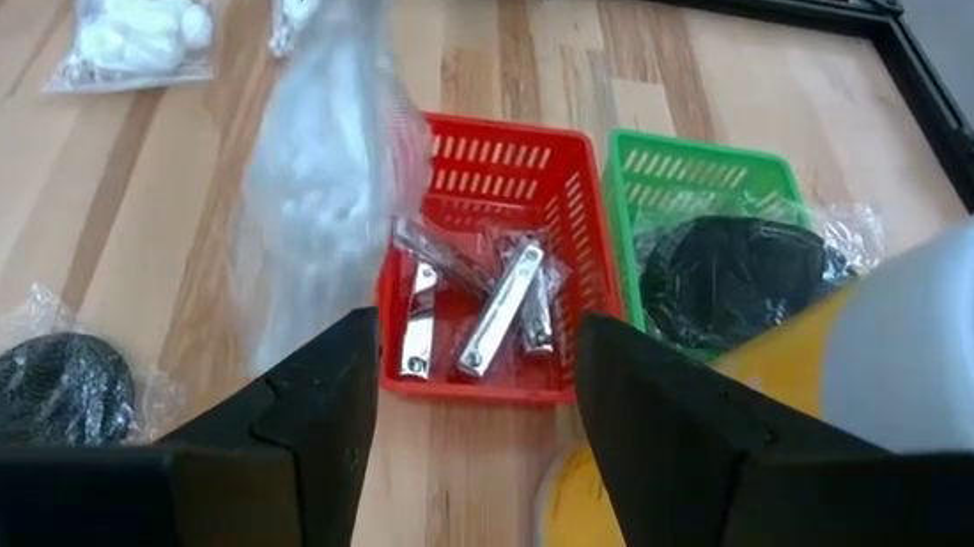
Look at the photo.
- Please estimate how far the green tray at pixel (659,165) lies ahead of the gripper tips along its pointing axis.
- 23.9 cm.
- Estimate depth: the red tray at pixel (514,181).
- 34.3 cm.
- L/R offset to the green tray at pixel (659,165) from the tips?
- Right: 13.1 cm.
